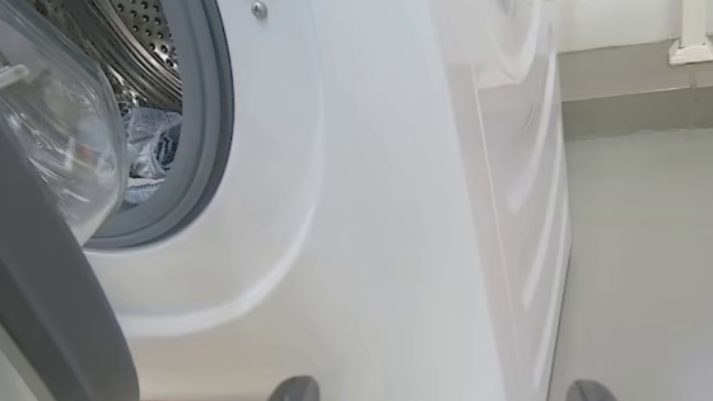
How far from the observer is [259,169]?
39.2 cm

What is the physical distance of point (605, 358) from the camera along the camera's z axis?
58.4 cm

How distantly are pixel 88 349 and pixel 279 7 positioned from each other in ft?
0.629

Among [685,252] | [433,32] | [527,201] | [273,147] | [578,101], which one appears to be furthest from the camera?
[578,101]

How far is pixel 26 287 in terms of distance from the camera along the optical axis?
20.8 centimetres

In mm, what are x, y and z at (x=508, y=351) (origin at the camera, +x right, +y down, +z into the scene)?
(104, 103, 409)

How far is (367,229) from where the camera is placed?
36.6 cm

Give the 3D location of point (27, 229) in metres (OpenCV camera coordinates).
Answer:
(-0.105, 0.010, 0.211)

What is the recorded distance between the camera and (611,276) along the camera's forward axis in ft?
2.251

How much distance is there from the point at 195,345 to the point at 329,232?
0.175m

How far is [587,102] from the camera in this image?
0.932 metres

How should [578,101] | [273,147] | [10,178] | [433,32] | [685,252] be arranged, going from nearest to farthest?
1. [10,178]
2. [433,32]
3. [273,147]
4. [685,252]
5. [578,101]

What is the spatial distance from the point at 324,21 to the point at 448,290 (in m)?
0.165

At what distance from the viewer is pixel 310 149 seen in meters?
0.362

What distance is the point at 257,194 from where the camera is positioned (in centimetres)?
40.2

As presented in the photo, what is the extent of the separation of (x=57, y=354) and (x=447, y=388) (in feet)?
0.884

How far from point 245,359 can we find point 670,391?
37.7cm

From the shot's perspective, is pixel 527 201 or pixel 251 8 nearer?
pixel 251 8

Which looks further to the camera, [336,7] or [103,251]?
[103,251]

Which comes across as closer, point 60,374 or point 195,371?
point 60,374

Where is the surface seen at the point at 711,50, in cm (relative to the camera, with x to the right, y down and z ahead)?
(54.1, -23.0, 93.4)

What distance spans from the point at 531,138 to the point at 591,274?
0.909 ft

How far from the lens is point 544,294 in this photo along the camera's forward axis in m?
0.538
